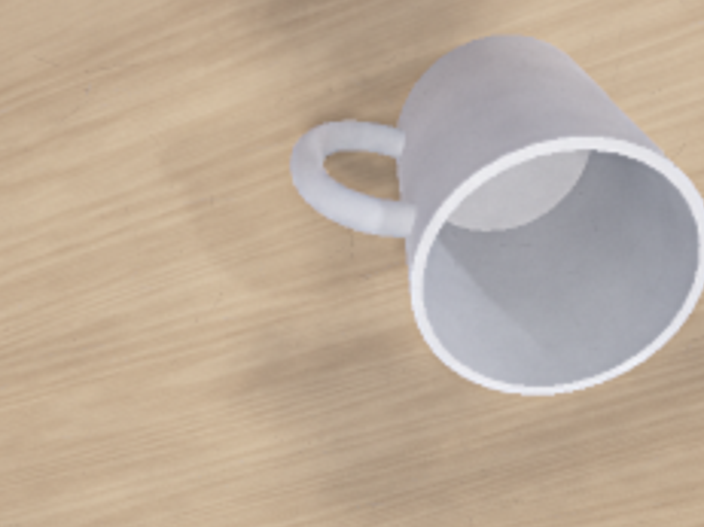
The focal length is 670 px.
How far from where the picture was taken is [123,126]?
0.270m

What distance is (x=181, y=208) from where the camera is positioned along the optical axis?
28.7 cm

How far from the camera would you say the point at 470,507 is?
1.237ft

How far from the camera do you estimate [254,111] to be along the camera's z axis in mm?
266

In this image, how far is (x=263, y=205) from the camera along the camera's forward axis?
28.5cm

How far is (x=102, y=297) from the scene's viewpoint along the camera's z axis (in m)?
0.309

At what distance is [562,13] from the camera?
247mm

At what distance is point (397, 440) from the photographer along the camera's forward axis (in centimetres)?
35.1
